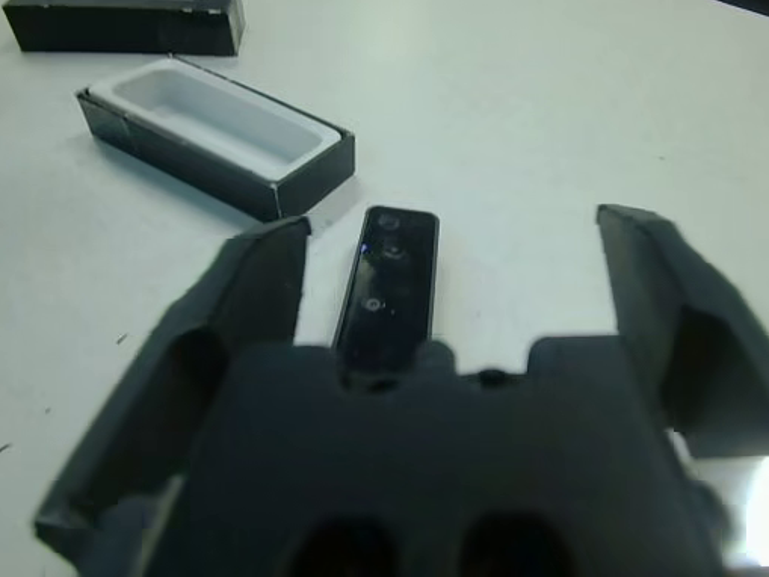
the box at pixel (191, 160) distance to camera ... 17.0 cm
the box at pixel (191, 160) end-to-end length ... 10.7 cm
